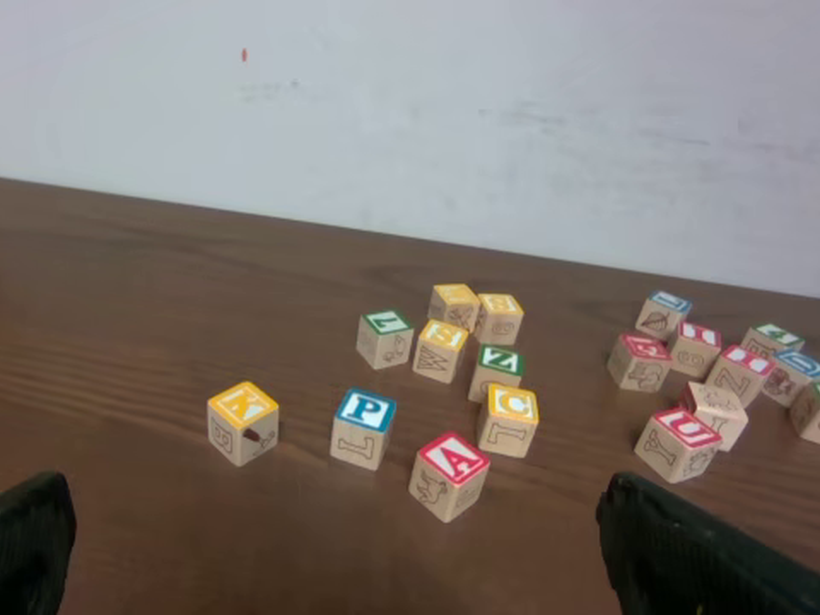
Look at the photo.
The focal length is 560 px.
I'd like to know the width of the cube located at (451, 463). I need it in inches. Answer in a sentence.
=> The real width of the cube located at (451, 463) is roughly 1.5 in.
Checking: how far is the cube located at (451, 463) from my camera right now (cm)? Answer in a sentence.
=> The cube located at (451, 463) appears at a camera distance of 29.2 cm.
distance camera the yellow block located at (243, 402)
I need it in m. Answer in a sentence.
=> Relative to the camera, the yellow block located at (243, 402) sits at a depth of 0.317 m.
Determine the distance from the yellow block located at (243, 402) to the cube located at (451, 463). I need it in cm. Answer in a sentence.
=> The yellow block located at (243, 402) and the cube located at (451, 463) are 12.0 cm apart.
